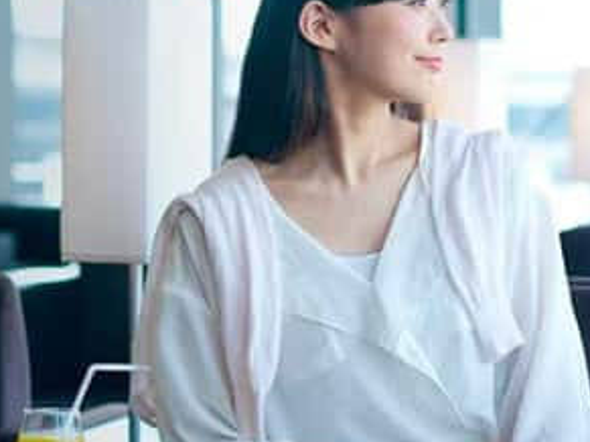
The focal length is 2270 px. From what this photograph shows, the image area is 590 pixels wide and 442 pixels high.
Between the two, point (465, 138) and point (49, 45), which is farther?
point (49, 45)

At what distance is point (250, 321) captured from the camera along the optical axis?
2.46 metres

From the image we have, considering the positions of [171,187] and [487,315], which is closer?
[487,315]

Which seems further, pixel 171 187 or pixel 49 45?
pixel 49 45

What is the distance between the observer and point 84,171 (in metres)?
3.05

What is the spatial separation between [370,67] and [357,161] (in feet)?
0.35

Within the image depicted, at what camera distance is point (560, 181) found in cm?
892

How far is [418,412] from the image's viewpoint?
8.15 ft

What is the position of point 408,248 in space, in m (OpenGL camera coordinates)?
(0.13, -0.03, -2.53)

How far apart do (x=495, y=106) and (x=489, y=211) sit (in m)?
2.26

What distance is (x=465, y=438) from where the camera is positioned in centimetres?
249

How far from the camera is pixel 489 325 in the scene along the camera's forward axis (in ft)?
8.12

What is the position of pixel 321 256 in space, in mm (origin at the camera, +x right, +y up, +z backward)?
(29, -39, -2513)

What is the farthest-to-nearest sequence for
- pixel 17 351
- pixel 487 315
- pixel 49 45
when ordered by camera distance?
1. pixel 49 45
2. pixel 17 351
3. pixel 487 315

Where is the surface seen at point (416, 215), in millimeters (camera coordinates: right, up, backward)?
(135, 5, -2541)

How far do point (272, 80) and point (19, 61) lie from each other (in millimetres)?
6905

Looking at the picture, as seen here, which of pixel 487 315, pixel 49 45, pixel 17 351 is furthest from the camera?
pixel 49 45

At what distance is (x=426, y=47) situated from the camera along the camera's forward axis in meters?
2.58

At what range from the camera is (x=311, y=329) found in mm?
2487

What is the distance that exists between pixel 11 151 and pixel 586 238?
527 cm

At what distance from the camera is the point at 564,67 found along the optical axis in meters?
8.67

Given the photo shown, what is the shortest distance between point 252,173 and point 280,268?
0.13 meters

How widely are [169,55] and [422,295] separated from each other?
2.25 feet
